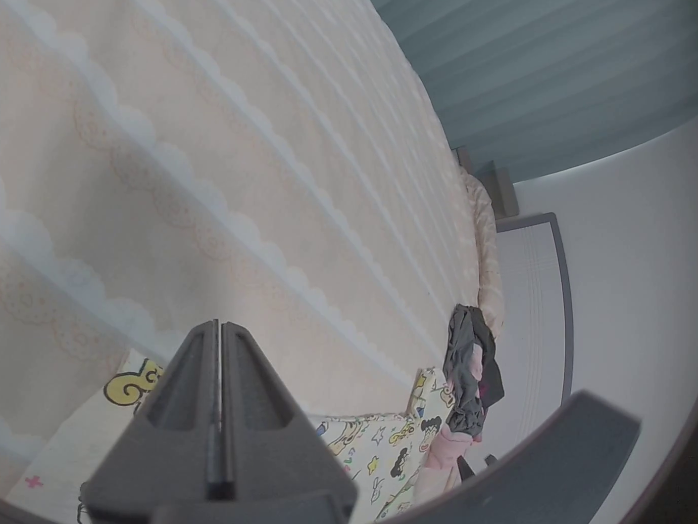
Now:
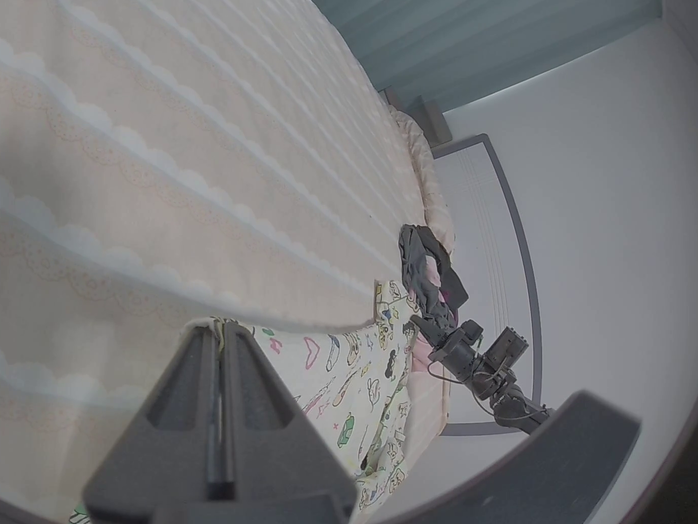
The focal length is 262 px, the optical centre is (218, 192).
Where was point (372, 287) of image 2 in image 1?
[414, 377]
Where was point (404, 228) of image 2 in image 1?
[458, 309]
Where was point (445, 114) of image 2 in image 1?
[516, 185]
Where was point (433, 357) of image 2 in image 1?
[450, 455]
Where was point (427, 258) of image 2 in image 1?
[474, 347]
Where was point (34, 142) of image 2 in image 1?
[49, 142]
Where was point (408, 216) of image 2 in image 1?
[463, 294]
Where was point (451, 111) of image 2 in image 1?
[522, 183]
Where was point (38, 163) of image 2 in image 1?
[48, 169]
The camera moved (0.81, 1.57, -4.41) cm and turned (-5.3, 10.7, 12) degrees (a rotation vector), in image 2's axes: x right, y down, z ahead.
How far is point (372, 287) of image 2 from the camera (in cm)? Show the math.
In image 1: (414, 377)
Lens distortion: too large to triangulate
Estimated depth ≈ 38.4 cm
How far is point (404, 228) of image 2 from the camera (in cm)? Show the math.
In image 1: (458, 309)
Lens distortion: too large to triangulate
Estimated depth ≈ 60.4 cm
